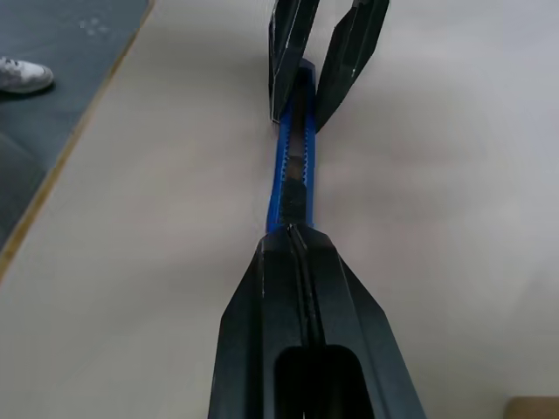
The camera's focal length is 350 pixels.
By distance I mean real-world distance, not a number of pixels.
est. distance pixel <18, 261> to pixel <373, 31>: 0.142 m.
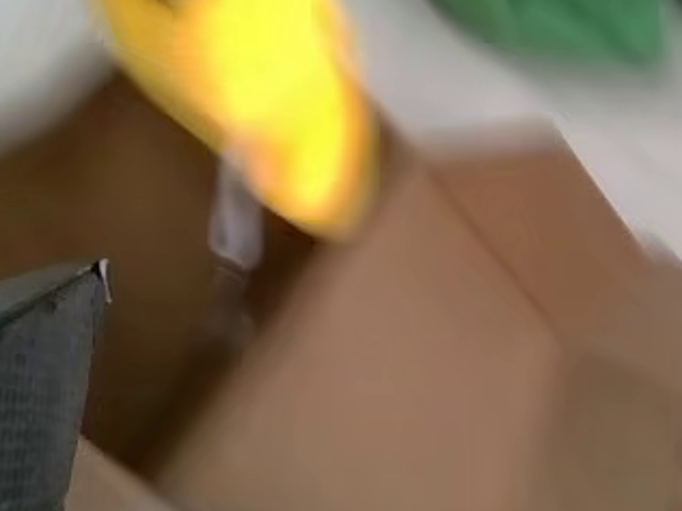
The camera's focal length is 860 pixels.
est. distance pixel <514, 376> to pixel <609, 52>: 0.201 m.
